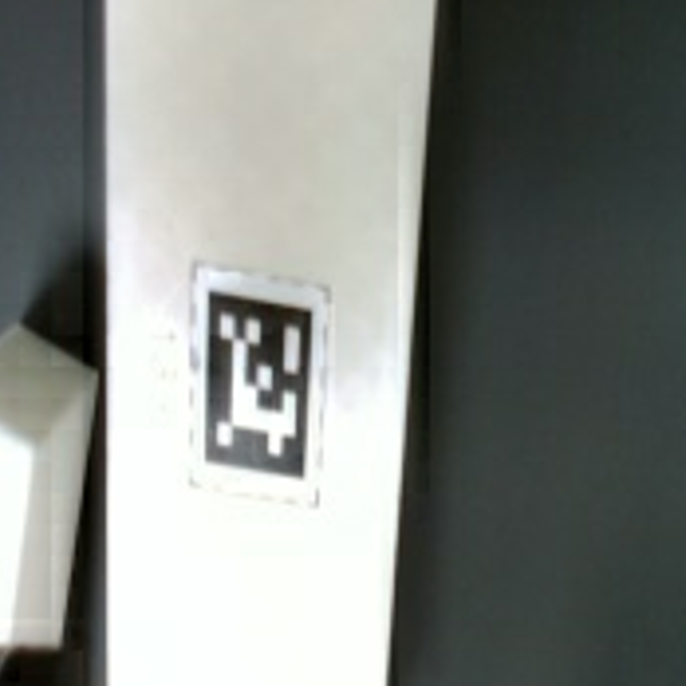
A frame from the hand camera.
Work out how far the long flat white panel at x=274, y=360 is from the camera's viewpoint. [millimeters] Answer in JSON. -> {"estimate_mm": 123}
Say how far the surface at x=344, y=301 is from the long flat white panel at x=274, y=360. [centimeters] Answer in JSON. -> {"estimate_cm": 1.6}
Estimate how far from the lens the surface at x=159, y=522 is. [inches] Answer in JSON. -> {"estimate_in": 5.1}
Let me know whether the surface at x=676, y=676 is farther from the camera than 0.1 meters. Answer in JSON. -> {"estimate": true}
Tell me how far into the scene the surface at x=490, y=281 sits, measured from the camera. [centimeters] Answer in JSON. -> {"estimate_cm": 14.9}
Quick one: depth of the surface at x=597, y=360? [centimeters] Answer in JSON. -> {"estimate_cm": 15.0}
